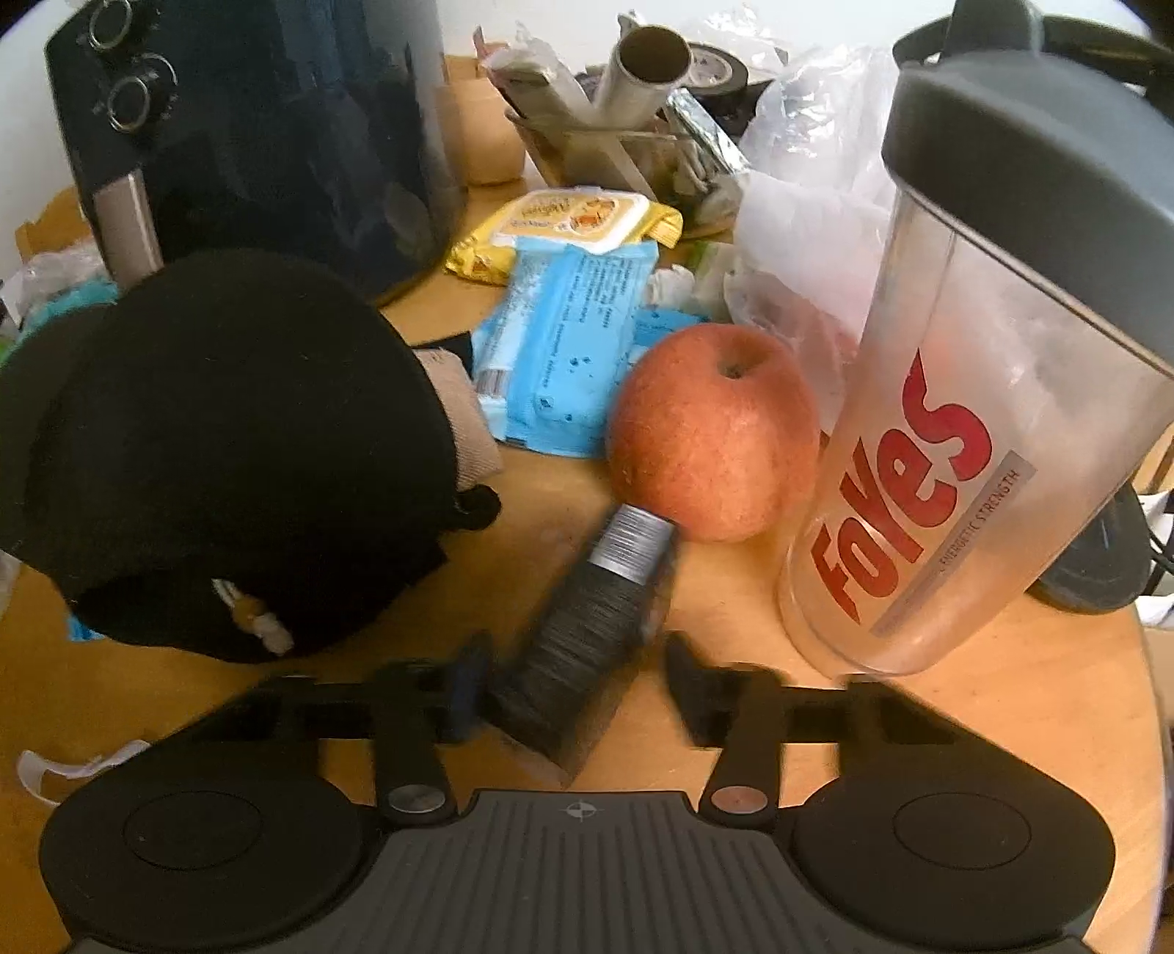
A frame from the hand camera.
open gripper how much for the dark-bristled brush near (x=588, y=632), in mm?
About 27 mm, judging by the image.
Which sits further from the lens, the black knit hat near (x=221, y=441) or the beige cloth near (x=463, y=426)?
The beige cloth is more distant.
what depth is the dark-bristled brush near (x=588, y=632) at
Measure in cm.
Around 12 cm.
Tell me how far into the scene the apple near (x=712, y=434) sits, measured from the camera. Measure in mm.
Depth: 160 mm.
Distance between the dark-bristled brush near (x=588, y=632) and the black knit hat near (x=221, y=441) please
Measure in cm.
Straight line: 10 cm.
